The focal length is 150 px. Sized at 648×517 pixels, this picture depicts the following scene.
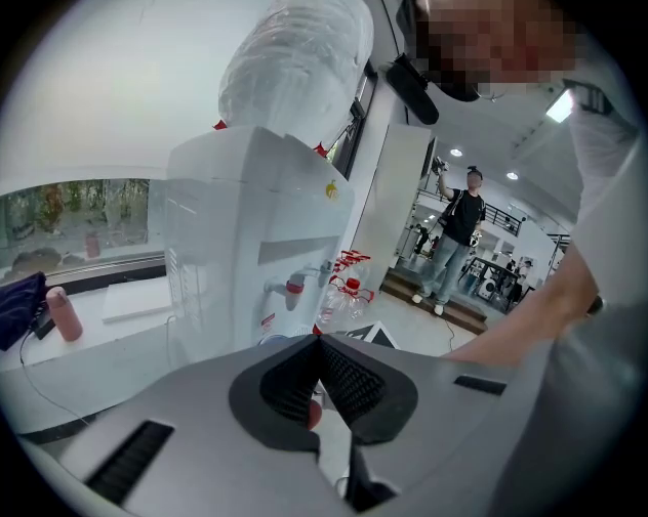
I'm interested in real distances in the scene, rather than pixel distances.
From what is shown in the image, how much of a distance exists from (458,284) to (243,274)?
13.805ft

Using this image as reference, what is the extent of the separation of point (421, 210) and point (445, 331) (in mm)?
5817

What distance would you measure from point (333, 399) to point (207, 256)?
0.17 meters

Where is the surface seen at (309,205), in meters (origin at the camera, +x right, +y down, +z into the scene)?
(-0.018, -0.063, 0.177)

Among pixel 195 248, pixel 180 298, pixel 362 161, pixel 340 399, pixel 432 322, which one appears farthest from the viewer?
pixel 432 322

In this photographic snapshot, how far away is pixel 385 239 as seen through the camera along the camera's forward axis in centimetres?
136.3

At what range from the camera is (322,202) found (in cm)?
20.2

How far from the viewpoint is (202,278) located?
150mm

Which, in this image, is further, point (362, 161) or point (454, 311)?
point (454, 311)

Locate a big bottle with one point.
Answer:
(298, 61)

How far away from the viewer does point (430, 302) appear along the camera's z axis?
5.871 ft

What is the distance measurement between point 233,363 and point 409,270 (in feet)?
9.41

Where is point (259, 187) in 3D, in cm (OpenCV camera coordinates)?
(-5.0, -5.5, 11.0)

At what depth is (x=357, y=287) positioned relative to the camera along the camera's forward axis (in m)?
0.69

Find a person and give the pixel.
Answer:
(452,238)

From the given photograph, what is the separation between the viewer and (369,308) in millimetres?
1588

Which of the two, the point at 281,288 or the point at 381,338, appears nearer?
the point at 381,338

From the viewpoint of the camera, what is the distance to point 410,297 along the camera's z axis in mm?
1872

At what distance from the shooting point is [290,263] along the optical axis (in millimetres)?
254
